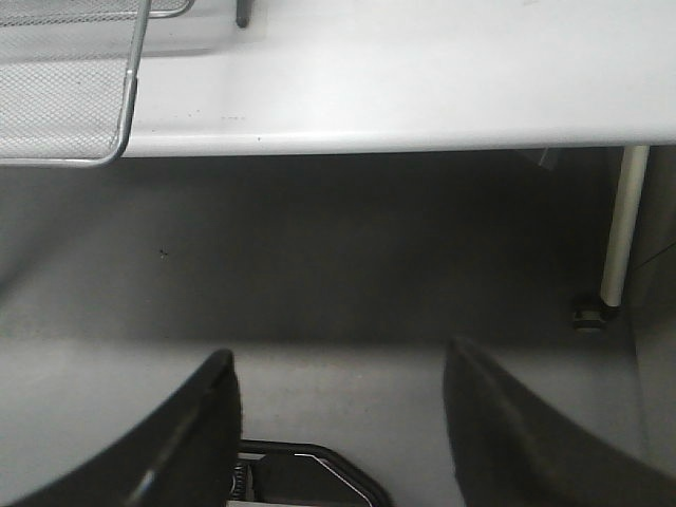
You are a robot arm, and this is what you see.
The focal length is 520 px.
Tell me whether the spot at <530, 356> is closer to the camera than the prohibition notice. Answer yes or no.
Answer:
I'd need a view that shows the prohibition notice, and this one doesn't.
Distance of the table leg from the lens? Roughly is fine.
Answer:
~79 cm
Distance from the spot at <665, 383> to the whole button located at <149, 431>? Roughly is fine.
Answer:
I can't see the whole button here.
